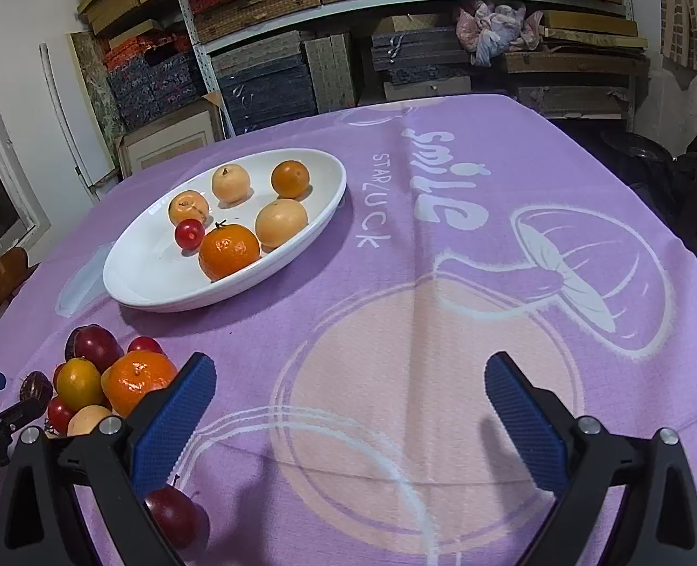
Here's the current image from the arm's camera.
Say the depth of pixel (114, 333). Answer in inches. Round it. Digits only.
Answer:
9
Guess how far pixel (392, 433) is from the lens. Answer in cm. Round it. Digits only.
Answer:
15
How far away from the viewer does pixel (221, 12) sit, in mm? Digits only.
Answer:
913
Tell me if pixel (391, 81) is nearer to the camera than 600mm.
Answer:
No.
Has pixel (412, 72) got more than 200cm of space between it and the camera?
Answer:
No.
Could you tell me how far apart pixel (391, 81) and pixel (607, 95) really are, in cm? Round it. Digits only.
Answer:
94
